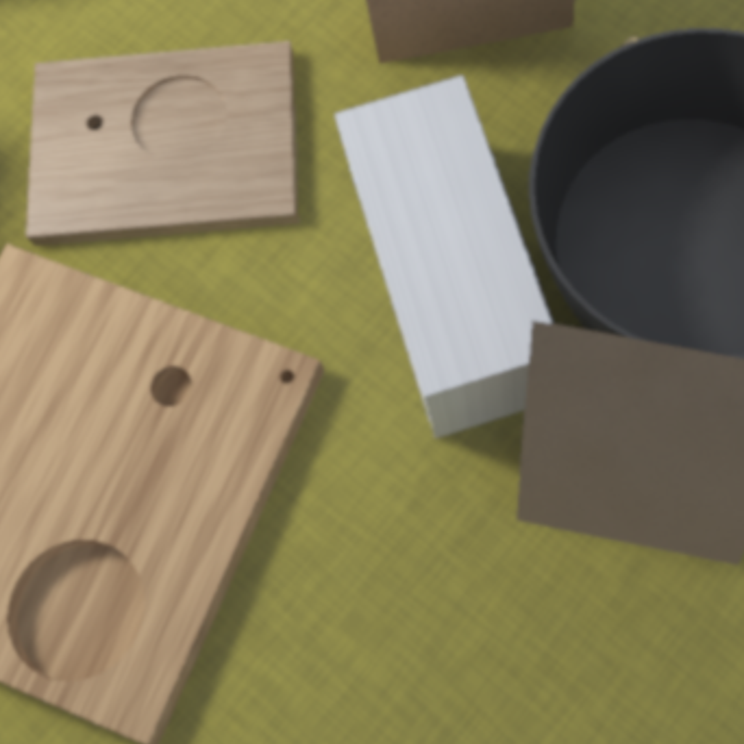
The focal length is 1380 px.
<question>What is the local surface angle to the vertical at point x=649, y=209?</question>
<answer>around 90°</answer>
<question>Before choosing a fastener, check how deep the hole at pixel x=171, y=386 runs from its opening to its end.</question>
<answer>around 11 mm</answer>
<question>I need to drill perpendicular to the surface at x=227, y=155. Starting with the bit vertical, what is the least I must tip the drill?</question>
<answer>around 1°</answer>
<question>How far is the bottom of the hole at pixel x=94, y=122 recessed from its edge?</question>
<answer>around 9 mm</answer>
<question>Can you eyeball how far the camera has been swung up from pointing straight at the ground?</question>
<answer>around 18°</answer>
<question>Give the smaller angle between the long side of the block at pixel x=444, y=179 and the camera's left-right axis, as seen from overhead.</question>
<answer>around 74°</answer>
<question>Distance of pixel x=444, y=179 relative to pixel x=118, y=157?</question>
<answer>around 159 mm</answer>
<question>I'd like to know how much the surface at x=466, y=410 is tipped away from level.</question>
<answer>around 90°</answer>
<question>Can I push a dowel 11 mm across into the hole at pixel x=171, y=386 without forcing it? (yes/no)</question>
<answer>yes</answer>
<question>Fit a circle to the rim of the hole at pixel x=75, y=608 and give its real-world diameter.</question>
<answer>around 53 mm</answer>
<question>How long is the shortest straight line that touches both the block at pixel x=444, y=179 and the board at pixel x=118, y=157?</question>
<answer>around 25 mm</answer>
